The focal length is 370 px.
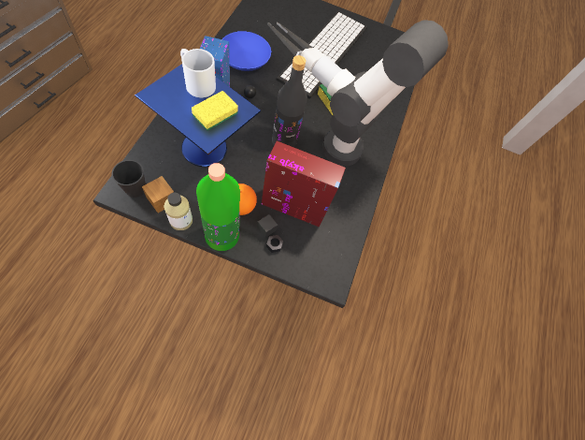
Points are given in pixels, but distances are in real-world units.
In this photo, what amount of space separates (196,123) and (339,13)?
84.5cm

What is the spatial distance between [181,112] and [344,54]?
0.691 metres

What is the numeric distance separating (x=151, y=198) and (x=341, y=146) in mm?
535

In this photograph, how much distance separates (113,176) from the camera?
0.914 meters

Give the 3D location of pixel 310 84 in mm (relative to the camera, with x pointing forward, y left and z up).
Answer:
(1218, -60, 442)

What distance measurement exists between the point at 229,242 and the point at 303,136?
430 mm

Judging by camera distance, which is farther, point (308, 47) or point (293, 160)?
point (308, 47)

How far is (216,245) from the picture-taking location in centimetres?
92.3

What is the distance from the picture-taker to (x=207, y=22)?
223.0cm

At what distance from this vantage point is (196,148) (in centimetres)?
106.5

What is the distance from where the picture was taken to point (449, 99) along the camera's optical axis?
222.8 cm

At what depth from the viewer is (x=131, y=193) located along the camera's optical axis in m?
0.955

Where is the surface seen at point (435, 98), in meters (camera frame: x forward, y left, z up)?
(2.215, -0.848, 0.721)

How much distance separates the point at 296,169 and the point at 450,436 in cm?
127.6

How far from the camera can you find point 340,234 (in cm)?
101.9

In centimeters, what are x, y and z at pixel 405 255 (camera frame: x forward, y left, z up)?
(174.7, -52.8, -16.4)

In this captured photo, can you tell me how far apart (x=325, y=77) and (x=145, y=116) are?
1.276 m

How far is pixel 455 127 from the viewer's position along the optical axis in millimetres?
2137

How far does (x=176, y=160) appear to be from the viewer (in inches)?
41.26
